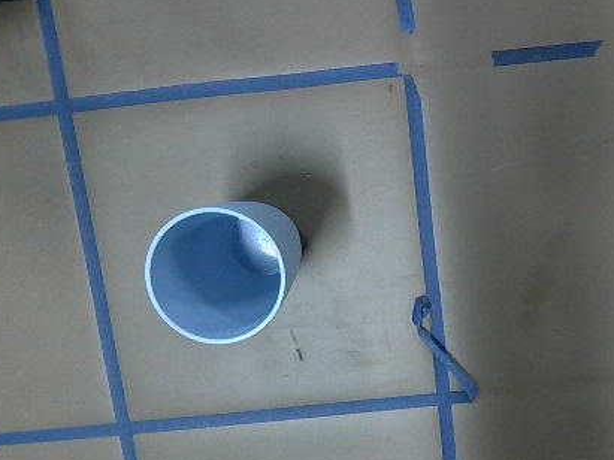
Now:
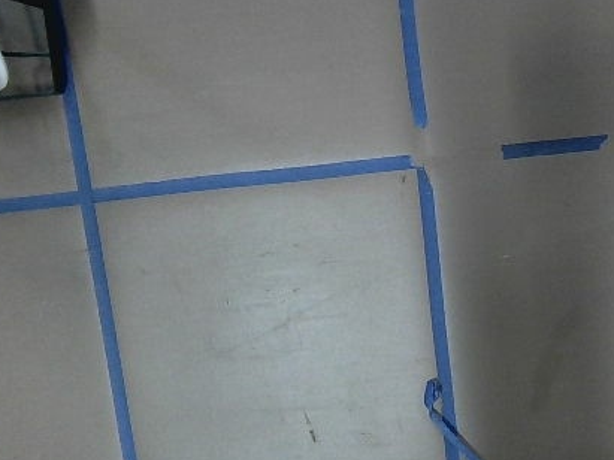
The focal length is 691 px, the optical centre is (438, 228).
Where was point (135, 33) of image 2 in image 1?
out of view
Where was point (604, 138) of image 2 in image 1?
[599, 44]
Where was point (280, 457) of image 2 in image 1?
[266, 376]
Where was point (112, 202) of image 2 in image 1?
[90, 112]
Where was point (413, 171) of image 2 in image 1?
[400, 79]
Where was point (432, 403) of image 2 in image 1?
[420, 321]
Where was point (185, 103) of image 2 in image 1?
[164, 7]
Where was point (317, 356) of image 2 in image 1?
[303, 272]
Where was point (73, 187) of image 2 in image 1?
[50, 96]
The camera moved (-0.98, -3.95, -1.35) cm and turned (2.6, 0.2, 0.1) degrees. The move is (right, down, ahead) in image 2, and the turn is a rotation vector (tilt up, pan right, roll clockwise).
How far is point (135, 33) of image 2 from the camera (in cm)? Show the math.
Match in image 1: out of view, so can't triangulate
Depth ≈ 47.4 cm
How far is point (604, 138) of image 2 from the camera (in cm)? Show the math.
Match in image 1: (599, 44)
Lens distortion: small
Corrected for the turn = (599, 44) rotated by (-2.6, -0.2, -0.1) degrees = (594, 77)
Disparity in y = 77 - 138 = -61 px
Pixels from centre = 77 - 228 = -151 px
Depth = (focal length · move down - pixels from centre · move ahead) / disparity = (691 · (-3.95) - (-151) · (-1.35)) / (-61) = (-2729.45 - 203.85) / (-61) = -2933.3 / (-61) = 48.1 cm
